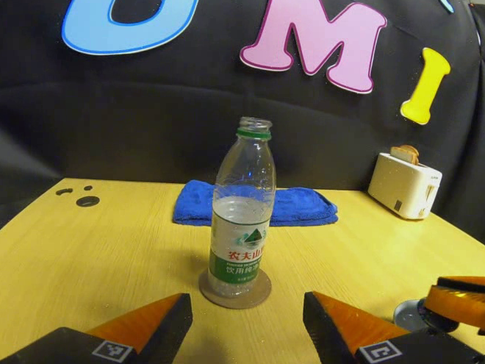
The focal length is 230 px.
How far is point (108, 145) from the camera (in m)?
0.50
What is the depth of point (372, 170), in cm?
65.9
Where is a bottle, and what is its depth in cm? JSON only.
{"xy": [244, 191], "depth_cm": 21.4}
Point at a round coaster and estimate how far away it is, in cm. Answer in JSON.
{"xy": [257, 294], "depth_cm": 28.3}
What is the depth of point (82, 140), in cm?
47.6
